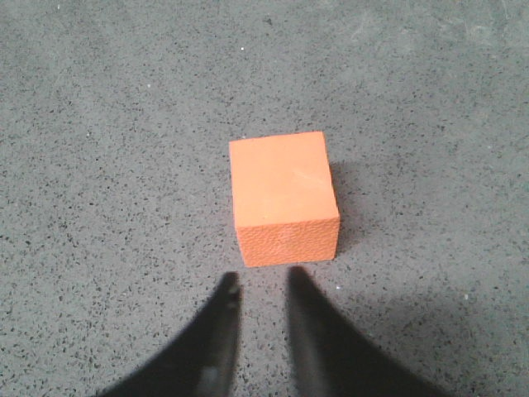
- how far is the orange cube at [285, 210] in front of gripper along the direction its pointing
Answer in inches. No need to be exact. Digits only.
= 4
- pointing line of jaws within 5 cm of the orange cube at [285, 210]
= Yes
